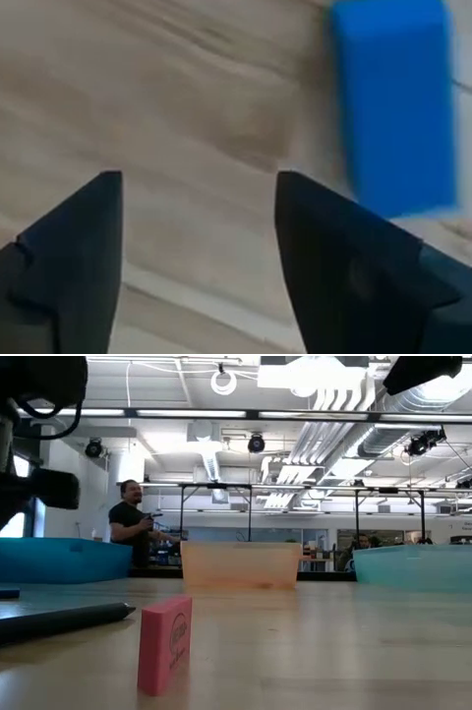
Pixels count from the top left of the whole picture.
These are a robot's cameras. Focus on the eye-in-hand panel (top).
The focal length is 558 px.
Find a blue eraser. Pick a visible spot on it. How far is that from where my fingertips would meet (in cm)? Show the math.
Where the fingertips would meet: at (210, 201), depth ≈ 11.0 cm
Blue eraser: at (395, 98), depth ≈ 12.0 cm
Ahead = object depth - fingertip depth = 12.0 - 11.0 = 1.0 cm
Right of the fingertips ≈ 4.1 cm
Down from the fingertips ≈ -2.0 cm
Distance = √(ahead² + right² + down²) = √(1.0² + 4.1² + (-2.0)²) = 4.7 cm
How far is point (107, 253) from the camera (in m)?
0.085
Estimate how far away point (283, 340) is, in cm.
15.3
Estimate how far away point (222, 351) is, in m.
0.156
